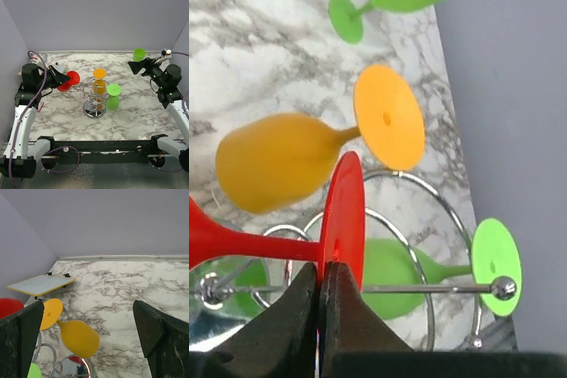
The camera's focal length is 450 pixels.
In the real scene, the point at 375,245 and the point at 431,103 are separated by 0.495 m, point to point.
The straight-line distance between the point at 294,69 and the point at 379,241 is 0.288 m.
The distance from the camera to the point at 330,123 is 0.620 m.
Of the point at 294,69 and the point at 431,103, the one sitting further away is the point at 431,103.
